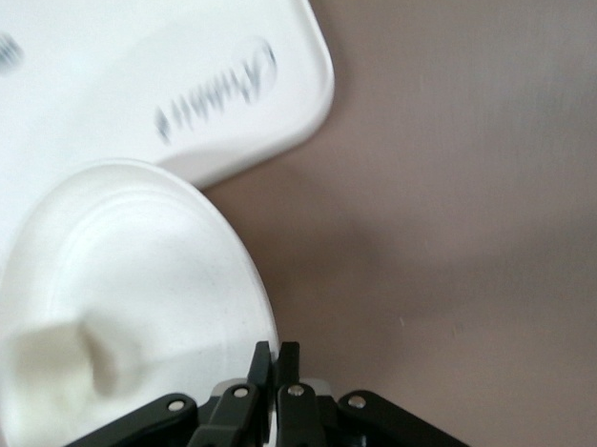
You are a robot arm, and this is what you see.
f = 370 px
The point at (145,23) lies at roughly 0.223 m from the camera.
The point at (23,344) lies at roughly 0.193 m from the camera.
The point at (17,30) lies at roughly 0.246 m from the camera.
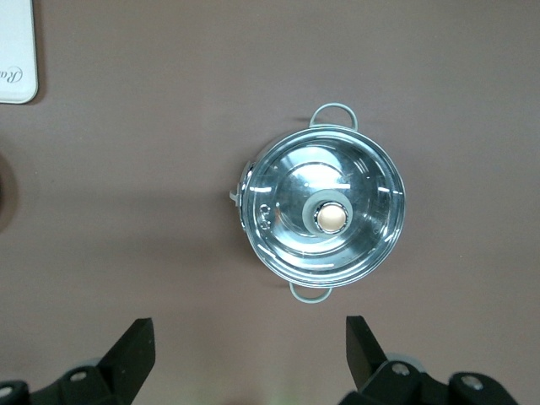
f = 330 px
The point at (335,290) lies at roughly 0.642 m from the camera.
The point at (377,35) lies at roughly 0.566 m from the camera.
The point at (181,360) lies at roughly 0.658 m from the camera.
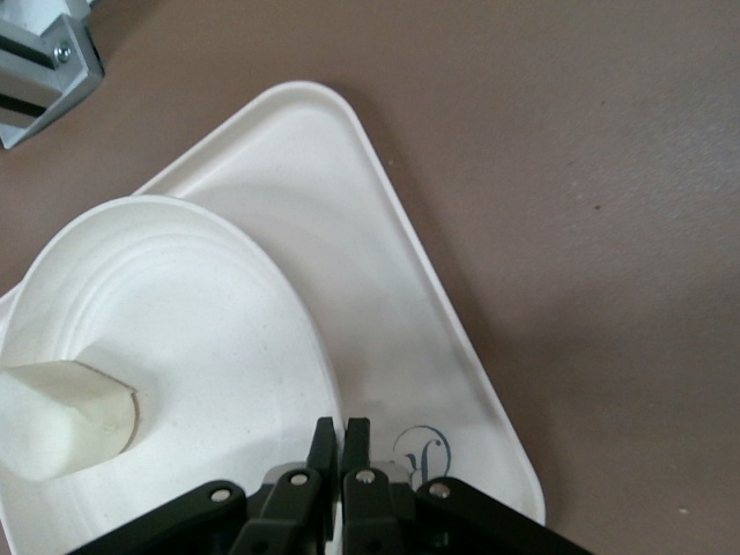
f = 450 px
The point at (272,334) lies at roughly 0.181 m from the camera.
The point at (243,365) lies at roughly 0.184 m from the camera.
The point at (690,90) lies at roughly 0.154 m from the camera.
